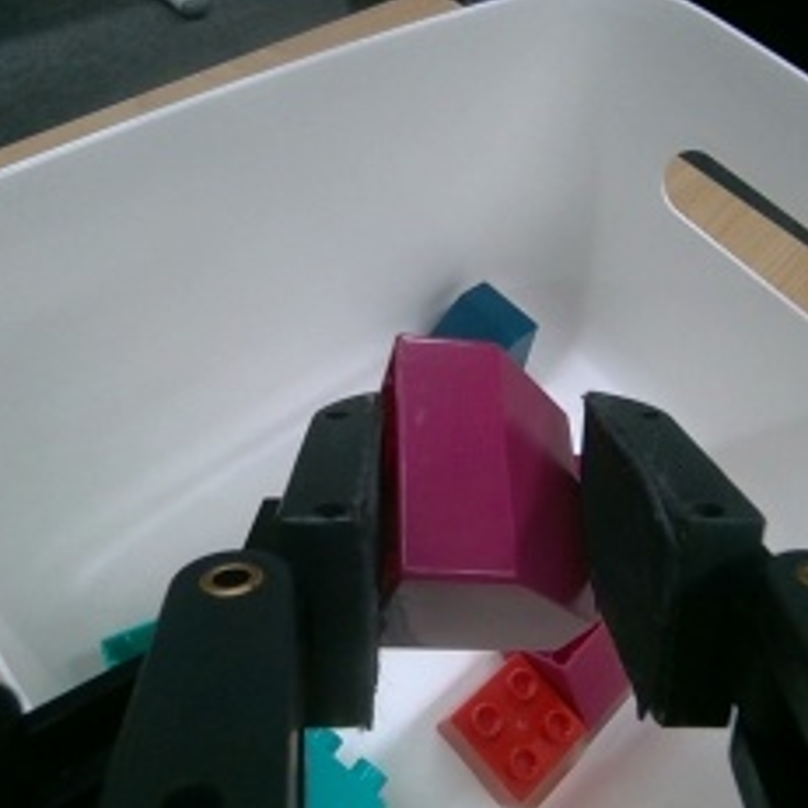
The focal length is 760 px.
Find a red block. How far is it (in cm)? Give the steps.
Pixel: (515, 732)
Edges: (477, 693), (557, 777)
Apparent size = √((557 - 477)² + (777 - 693)²) = 116 px
True size ≈ 3.5 cm
Distance from the camera = focal length × true size / apparent size = 760 × 3.5 / 116 = 22.9 cm
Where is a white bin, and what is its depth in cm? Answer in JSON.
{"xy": [61, 351], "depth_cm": 19.4}
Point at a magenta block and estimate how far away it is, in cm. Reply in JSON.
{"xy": [484, 554], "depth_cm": 8.7}
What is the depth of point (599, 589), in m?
0.094
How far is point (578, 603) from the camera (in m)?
0.094
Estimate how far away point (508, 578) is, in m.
0.086
